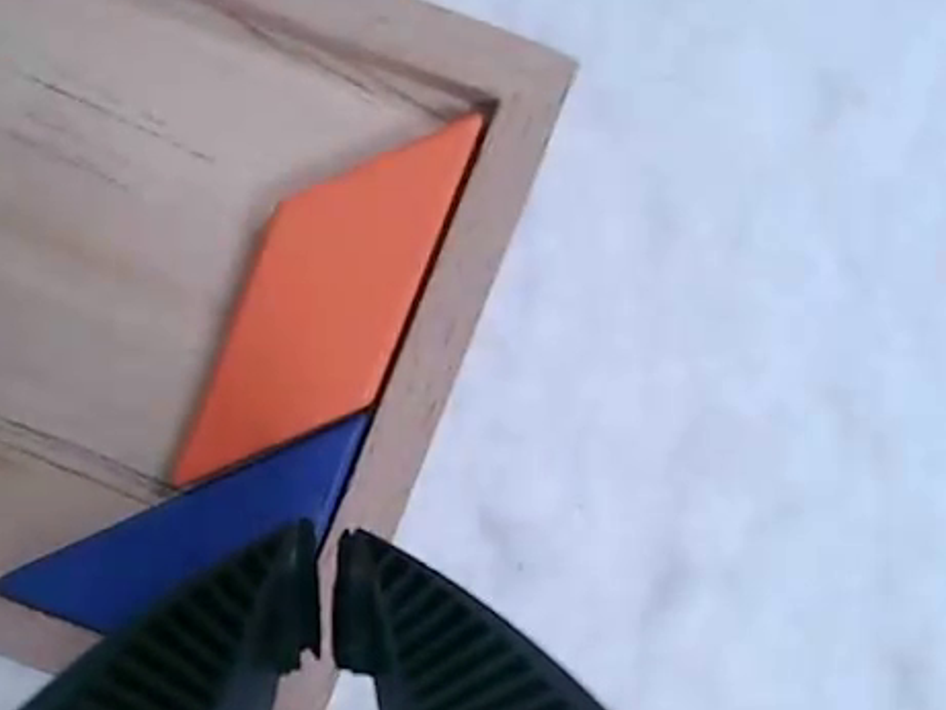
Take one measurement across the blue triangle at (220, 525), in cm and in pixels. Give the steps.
Physical span ≈ 5.6 cm
Edges: (40, 610), (349, 466)
Span in pixels = √((349 - 40)² + (610 - 466)²) = 341 px
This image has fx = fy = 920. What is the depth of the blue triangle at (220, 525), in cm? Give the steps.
Depth = focal length × physical span / span in pixels = 920 × 5.6 / 341 = 15.1 cm
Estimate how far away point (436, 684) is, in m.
0.096
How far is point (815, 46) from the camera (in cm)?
15.4
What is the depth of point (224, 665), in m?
0.097
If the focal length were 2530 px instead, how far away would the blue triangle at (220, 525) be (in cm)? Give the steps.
Depth = focal length × physical span / span in pixels = 2530 × 5.6 / 341 = 41.5 cm
